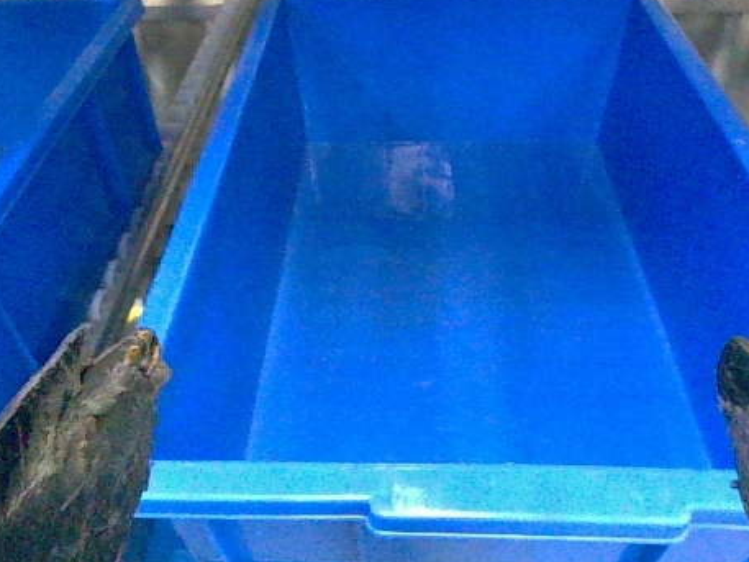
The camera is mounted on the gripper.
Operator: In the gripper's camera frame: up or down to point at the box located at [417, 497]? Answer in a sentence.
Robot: It has to go down to point at the box located at [417, 497].
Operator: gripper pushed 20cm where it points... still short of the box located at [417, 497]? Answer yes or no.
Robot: No.
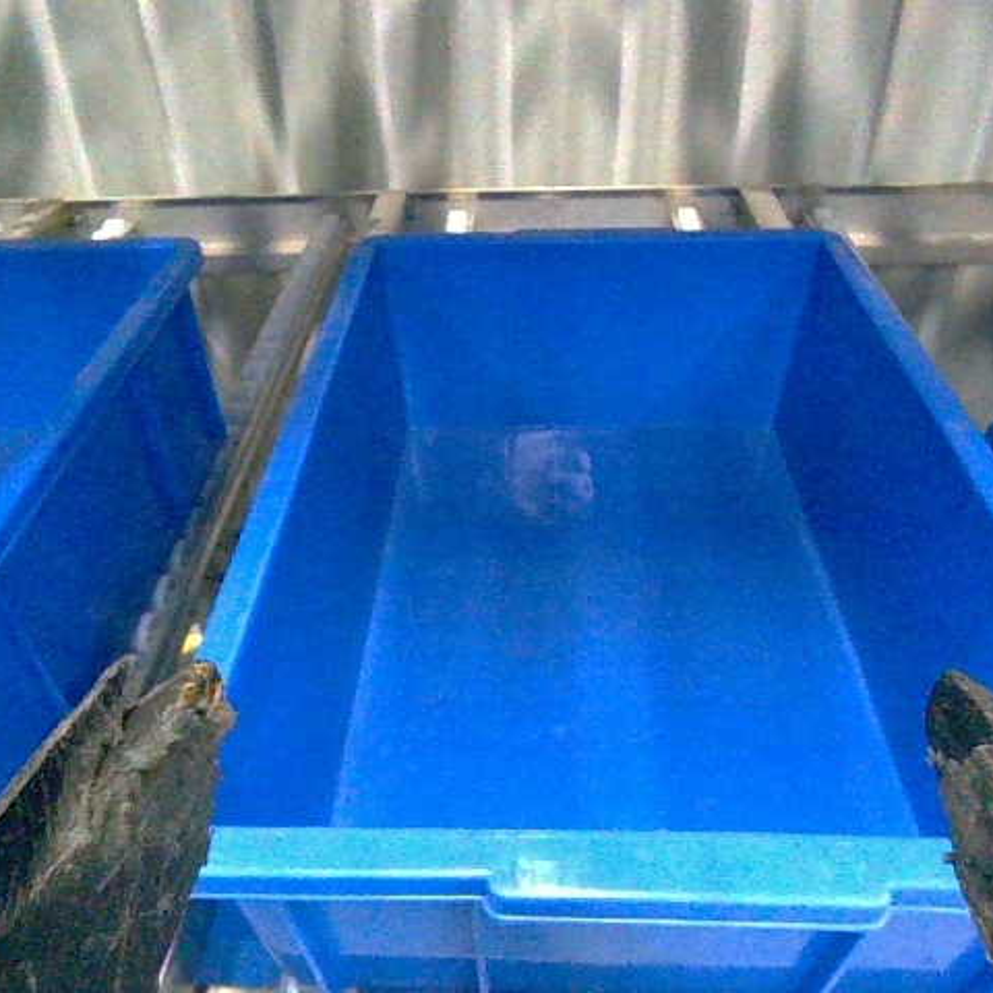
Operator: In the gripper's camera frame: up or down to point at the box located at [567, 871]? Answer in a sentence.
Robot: It has to go down to point at the box located at [567, 871].
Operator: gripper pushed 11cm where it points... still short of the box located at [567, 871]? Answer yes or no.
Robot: No.
